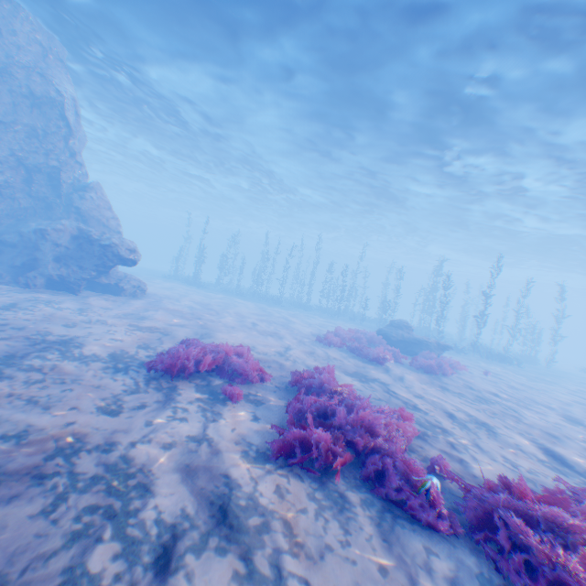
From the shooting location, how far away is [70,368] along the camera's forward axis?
589 centimetres

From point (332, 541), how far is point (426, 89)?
1705 centimetres

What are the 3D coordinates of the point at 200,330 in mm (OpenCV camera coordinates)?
(-3651, 1471, 11625)

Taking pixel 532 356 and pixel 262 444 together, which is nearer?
pixel 262 444

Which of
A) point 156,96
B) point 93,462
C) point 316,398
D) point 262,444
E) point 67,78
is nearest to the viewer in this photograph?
point 93,462

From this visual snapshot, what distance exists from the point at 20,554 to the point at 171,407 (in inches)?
110

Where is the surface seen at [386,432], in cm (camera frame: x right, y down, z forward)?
(159, 237, 497)

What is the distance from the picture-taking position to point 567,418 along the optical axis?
1025cm

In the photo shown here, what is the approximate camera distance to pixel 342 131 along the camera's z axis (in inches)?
736

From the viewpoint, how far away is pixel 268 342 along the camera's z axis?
12.0m

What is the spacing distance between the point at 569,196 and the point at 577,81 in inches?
494

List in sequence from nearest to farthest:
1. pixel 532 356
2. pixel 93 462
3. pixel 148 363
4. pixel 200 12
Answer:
pixel 93 462 → pixel 148 363 → pixel 200 12 → pixel 532 356

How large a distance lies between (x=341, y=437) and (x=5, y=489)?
4.08 metres

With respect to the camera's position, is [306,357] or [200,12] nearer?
[306,357]

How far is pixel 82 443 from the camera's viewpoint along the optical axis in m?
3.82

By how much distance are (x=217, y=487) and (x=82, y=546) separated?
1.37 meters

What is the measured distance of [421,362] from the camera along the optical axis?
1302 centimetres

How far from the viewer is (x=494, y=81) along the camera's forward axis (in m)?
12.3

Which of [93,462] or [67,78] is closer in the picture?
[93,462]

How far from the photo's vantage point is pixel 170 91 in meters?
18.4

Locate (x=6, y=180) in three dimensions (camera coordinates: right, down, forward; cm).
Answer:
(-1361, -534, 1394)

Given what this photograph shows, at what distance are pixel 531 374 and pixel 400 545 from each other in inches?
859

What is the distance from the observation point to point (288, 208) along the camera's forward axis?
136ft
